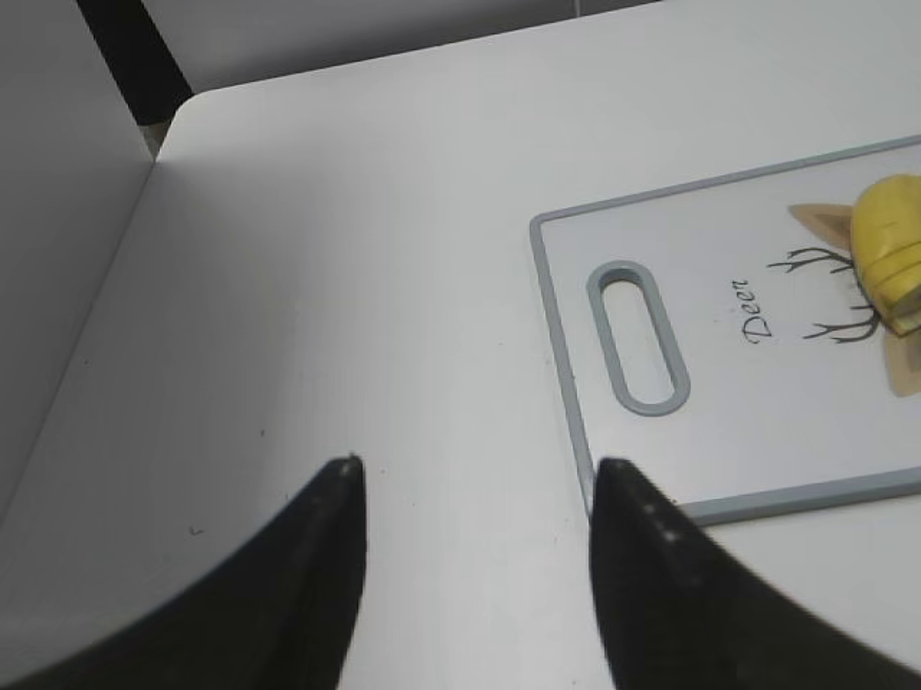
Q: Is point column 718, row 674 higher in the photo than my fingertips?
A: No.
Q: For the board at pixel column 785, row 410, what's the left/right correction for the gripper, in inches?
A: Taken left-right from the claw, the board at pixel column 785, row 410 is located 6.1 in right.
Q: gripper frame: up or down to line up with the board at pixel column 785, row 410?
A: To aim directly at the board at pixel column 785, row 410, the end effector must shift, in its own frame, down.
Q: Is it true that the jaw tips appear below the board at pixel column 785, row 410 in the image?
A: Yes.
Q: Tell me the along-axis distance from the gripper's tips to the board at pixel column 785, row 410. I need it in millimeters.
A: The gripper's remaining advance to be level with the board at pixel column 785, row 410 is 213 mm.
